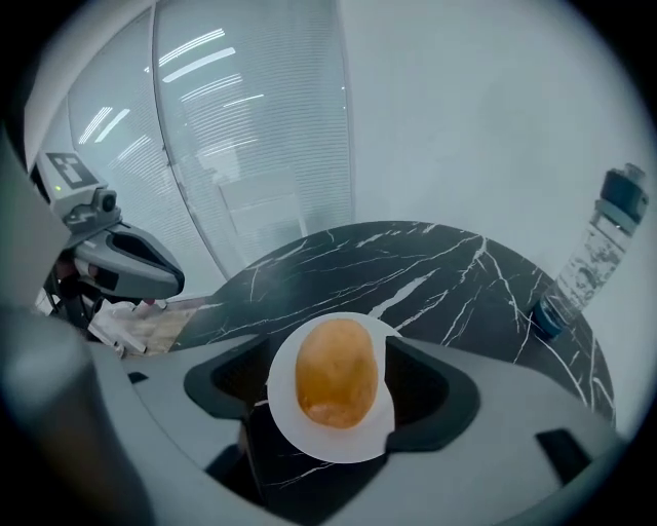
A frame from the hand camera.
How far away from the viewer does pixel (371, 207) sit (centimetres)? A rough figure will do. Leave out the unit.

94

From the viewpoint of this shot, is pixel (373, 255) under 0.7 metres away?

yes

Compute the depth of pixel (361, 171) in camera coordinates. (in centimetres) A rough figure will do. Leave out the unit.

85

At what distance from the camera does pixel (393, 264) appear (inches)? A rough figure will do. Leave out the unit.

10

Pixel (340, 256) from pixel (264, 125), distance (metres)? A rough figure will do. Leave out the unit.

0.86

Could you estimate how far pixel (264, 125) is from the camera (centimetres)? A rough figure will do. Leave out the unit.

63

